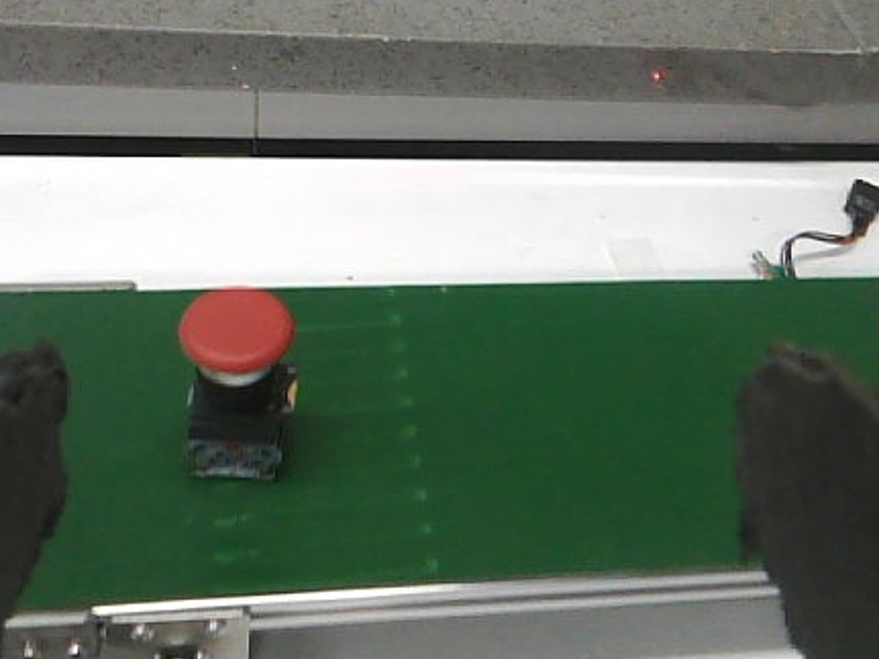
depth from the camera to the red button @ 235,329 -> 35.2 cm
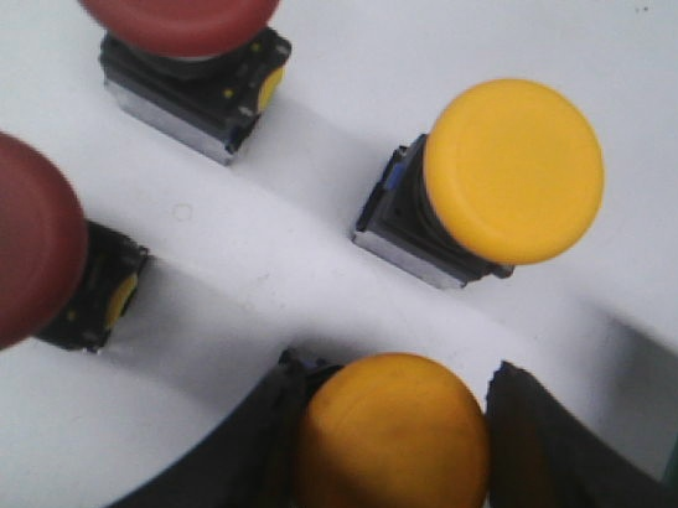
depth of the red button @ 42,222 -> 9.9 cm
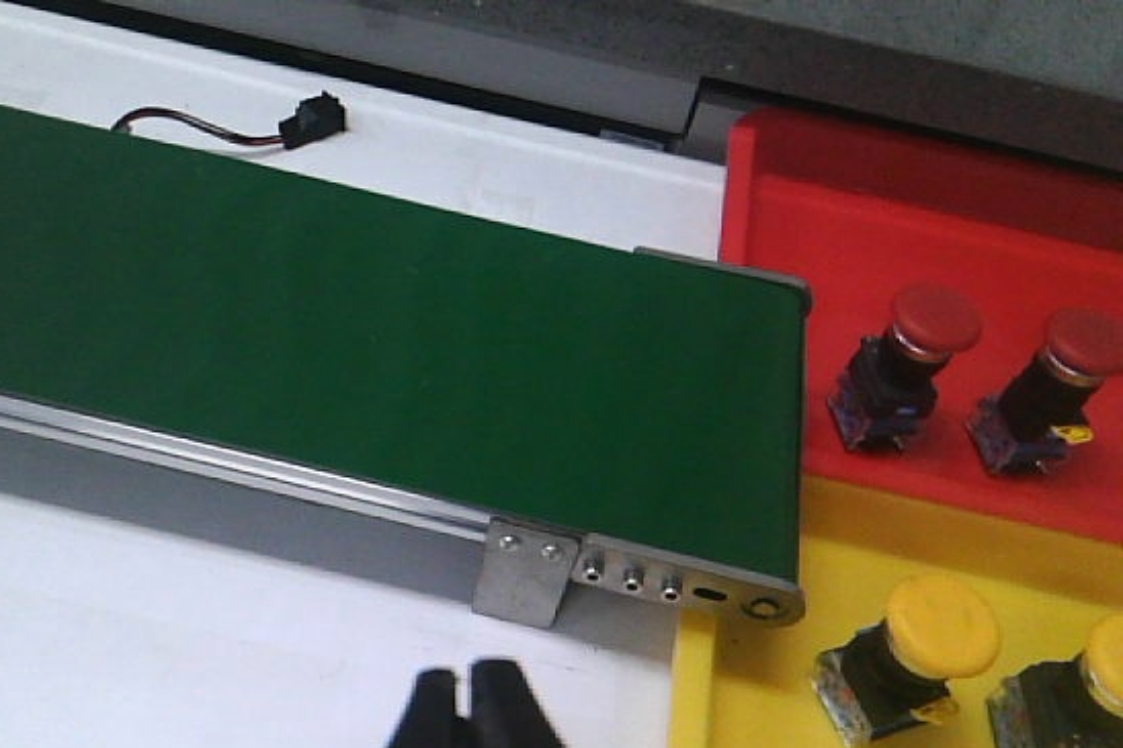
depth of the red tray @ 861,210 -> 57.7 cm
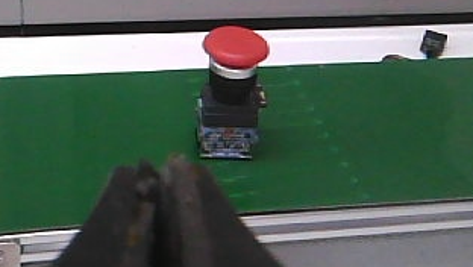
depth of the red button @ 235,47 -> 42.1 cm
